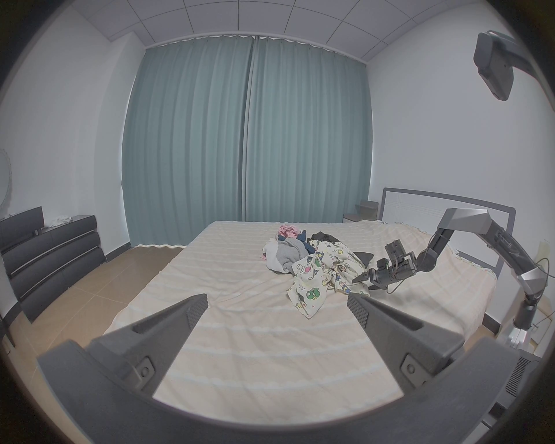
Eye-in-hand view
If you measured from the camera, how much farther would point (327, 164) be than point (311, 263) in m? Round it.

Depth-wise, point (327, 164) exceeds point (311, 263) by 1.2 m.

How far back from the lens is point (304, 142) in m? Round it.

From the viewpoint of this photo, point (304, 142) is 1.6 m away.

What's the range from the camera to point (203, 94) in m? Round it.

The z-distance from the camera to point (203, 94) is 1.3 m.

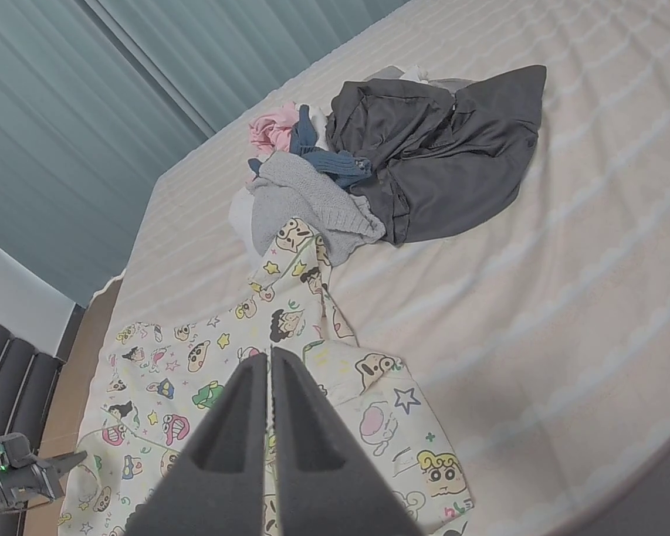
If you measured from the camera, how much farther would point (190, 179) be than point (454, 49) in m? Round it.

Depth-wise, point (190, 179) exceeds point (454, 49) by 0.3 m.

How far back from the lens is point (194, 339) in m? Round it.

From the viewpoint of this photo, point (194, 339) is 0.5 m away.

What's the range from the camera to point (274, 194) in m? Round it.

The z-distance from the camera to point (274, 194) is 0.4 m.

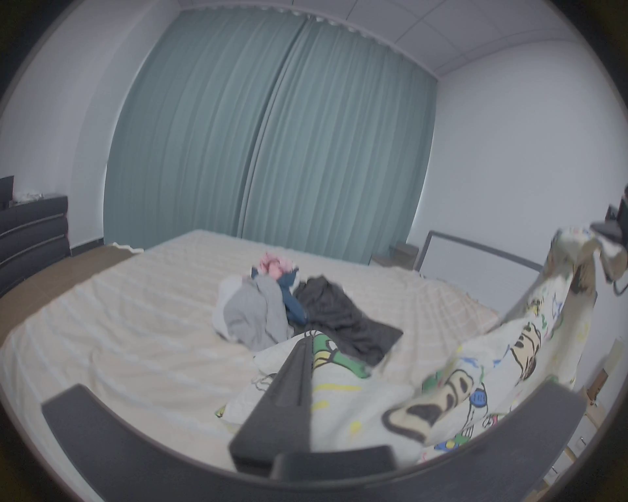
How far back from the lens is point (392, 339) in m? Round it.

From the viewpoint of this photo, point (392, 339) is 0.4 m away.

What's the range from the camera to point (398, 183) in m? Round it.

The z-distance from the camera to point (398, 183) is 1.6 m.

